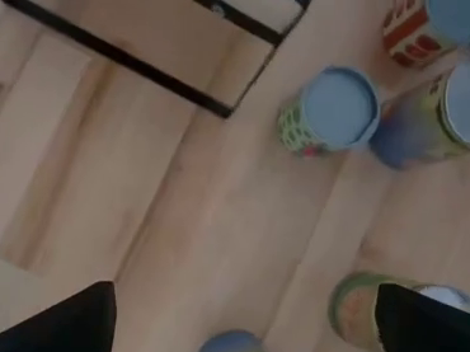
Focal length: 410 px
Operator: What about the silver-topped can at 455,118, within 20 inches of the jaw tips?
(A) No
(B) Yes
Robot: (B) Yes
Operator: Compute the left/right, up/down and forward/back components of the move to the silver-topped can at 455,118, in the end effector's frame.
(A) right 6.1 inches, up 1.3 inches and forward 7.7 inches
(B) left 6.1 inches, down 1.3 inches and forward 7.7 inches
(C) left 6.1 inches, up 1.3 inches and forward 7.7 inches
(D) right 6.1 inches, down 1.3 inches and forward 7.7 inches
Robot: (A) right 6.1 inches, up 1.3 inches and forward 7.7 inches
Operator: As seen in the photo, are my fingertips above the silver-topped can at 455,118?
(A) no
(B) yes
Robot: (A) no
